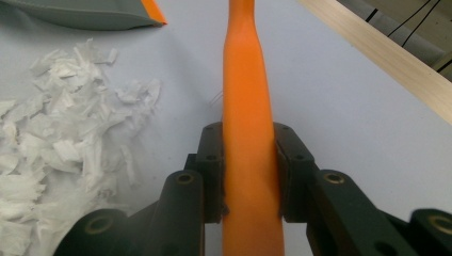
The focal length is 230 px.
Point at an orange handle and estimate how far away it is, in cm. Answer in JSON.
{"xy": [252, 222], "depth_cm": 7.6}
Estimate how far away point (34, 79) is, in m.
0.187
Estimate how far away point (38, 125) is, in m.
0.167
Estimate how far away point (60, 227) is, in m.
0.133
